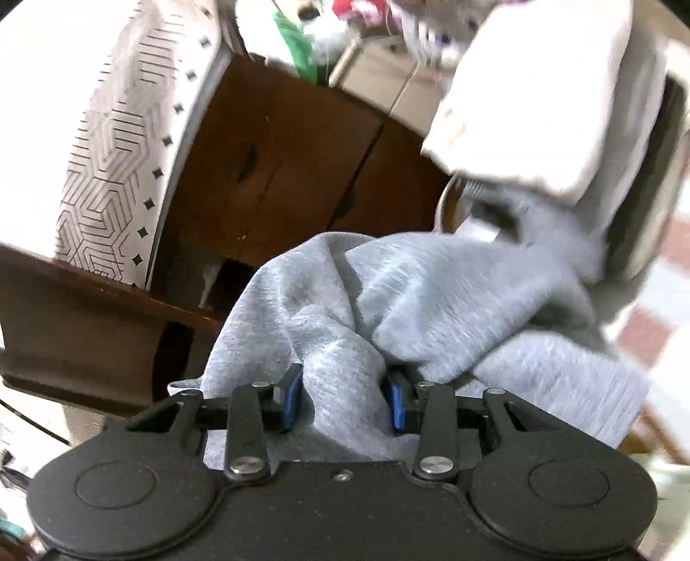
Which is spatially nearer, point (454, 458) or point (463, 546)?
point (463, 546)

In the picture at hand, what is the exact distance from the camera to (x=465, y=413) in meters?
0.081

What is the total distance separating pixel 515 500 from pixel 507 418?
0.108 feet

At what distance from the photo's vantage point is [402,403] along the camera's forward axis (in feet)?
0.310

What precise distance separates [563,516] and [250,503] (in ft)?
0.179

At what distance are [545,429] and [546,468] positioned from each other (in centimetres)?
2.3

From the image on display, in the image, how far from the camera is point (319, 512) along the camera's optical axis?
0.043 metres

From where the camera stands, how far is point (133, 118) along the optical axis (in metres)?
0.313

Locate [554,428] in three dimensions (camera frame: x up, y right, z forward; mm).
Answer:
(-36, 57, 63)

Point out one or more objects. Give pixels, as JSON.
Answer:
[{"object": "grey sweatshirt", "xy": [431, 302]}]

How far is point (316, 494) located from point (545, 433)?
0.053m

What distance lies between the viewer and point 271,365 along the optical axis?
0.122 meters

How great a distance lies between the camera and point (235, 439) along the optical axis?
0.063 m

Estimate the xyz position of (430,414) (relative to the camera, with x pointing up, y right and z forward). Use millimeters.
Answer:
(-32, 24, 76)

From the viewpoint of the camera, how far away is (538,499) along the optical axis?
0.126 feet

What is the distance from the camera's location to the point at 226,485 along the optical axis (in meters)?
0.049

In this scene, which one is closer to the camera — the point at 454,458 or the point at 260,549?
the point at 260,549
